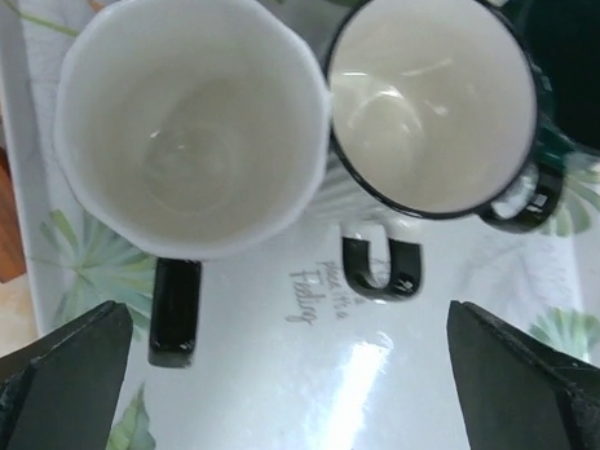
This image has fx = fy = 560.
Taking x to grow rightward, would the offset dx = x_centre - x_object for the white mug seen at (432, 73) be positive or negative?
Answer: negative
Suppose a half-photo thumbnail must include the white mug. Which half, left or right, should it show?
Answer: right
